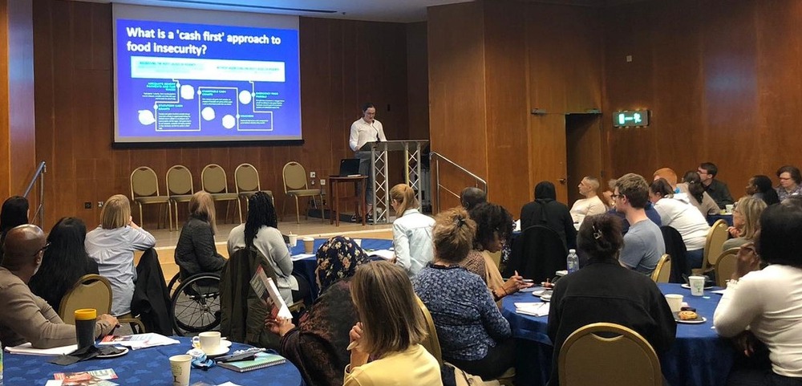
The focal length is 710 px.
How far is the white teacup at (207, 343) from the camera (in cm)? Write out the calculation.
Endpoints: (197, 338), (221, 338)
Physical size ≈ 9.1 cm
Size in the image = 221 − 197 = 24 px
Distance from the camera = focal length × physical size ÷ size in the image = 710 × 9.1 ÷ 24 = 269.2 cm
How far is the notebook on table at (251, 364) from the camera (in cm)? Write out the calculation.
Endpoints: (217, 364), (285, 359)
Physical size ≈ 24.7 cm
Size in the image = √((285 − 217)² + (364 − 359)²) = 68 px
Distance from the camera = focal length × physical size ÷ size in the image = 710 × 24.7 ÷ 68 = 257.9 cm
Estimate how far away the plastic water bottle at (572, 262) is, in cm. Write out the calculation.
Endpoints: (572, 249), (573, 272)
Physical size ≈ 13.3 cm
Size in the image = √((573 − 572)² + (272 − 249)²) = 23 px
Distance from the camera = focal length × physical size ÷ size in the image = 710 × 13.3 ÷ 23 = 410.6 cm
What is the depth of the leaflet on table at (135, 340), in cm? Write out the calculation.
Endpoints: (100, 344), (174, 339)
Physical size ≈ 30.6 cm
Size in the image = √((174 − 100)² + (344 − 339)²) = 74 px
Distance from the camera = focal length × physical size ÷ size in the image = 710 × 30.6 ÷ 74 = 293.6 cm
